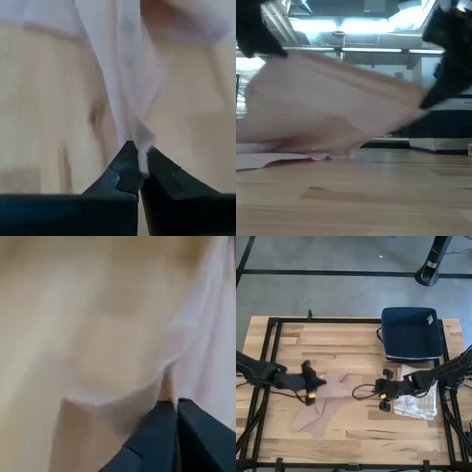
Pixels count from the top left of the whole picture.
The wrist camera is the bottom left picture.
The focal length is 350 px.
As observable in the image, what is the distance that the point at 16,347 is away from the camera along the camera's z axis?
0.322 m

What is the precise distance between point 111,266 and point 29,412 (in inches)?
7.10

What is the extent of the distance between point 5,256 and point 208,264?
0.727ft

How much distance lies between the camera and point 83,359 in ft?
1.022

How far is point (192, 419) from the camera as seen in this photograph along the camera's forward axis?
3.48 inches

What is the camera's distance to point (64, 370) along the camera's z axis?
1.002ft

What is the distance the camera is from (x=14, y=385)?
299 mm

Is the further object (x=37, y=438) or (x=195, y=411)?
(x=37, y=438)

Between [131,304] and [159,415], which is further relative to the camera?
[131,304]

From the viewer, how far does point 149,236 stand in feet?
1.333

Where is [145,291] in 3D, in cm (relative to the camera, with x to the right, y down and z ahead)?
(2.8, -6.4, 35.6)

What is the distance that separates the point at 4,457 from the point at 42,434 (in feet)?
0.104

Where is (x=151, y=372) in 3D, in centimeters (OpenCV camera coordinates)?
(2.9, 1.6, 30.0)

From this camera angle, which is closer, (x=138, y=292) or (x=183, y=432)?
(x=183, y=432)

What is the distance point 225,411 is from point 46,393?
0.477ft

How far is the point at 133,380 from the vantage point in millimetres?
297

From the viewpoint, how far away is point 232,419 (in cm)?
27.0
